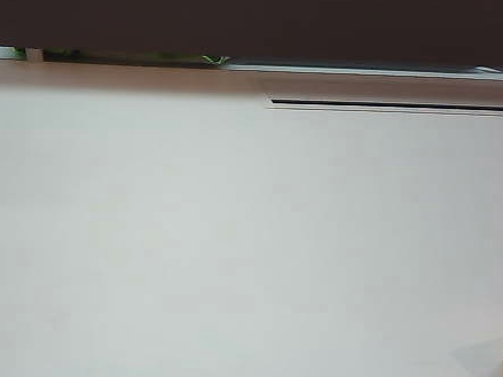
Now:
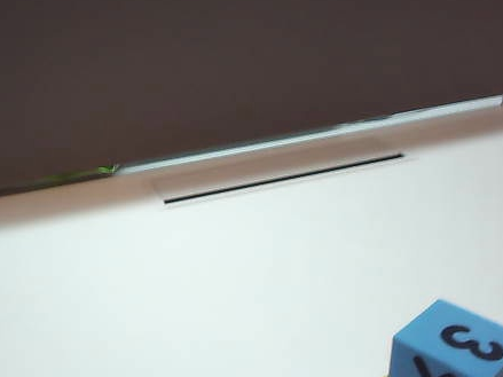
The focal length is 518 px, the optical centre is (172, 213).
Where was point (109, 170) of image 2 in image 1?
[216, 61]
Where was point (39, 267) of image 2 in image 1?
[136, 131]
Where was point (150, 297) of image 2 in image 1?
[251, 180]
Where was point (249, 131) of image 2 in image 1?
[375, 50]
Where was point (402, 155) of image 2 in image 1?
out of view
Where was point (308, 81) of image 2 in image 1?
[458, 8]
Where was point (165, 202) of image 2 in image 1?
[272, 101]
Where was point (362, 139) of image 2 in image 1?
[497, 88]
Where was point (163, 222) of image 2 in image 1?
[269, 119]
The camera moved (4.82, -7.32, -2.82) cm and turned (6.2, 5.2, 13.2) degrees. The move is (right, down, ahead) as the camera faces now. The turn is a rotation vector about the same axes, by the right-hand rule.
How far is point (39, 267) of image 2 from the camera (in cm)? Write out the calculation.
In image 1: (136, 131)
Lens distortion: small
With the camera's turn undone = (136, 131) rotated by (-6.2, -5.2, -13.2) degrees = (78, 202)
Disparity in y = 202 - 267 = -65 px
Pixels from centre = 202 - 213 = -11 px
Depth = (focal length * move down - pixels from centre * move ahead) / disparity = (518 * (-7.32) - (-11) * (-2.82)) / (-65) = (-3791.76 - 31.02) / (-65) = -3822.78 / (-65) = 58.8 cm
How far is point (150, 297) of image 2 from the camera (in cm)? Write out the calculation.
In image 1: (251, 180)
Lens distortion: small
With the camera's turn undone = (251, 180) rotated by (-6.2, -5.2, -13.2) degrees = (201, 224)
Disparity in y = 224 - 297 = -73 px
Pixels from centre = 224 - 213 = 11 px
Depth = (focal length * move down - pixels from centre * move ahead) / disparity = (518 * (-7.32) - 11 * (-2.82)) / (-73) = (-3791.76 - (-31.02)) / (-73) = -3760.74 / (-73) = 51.5 cm
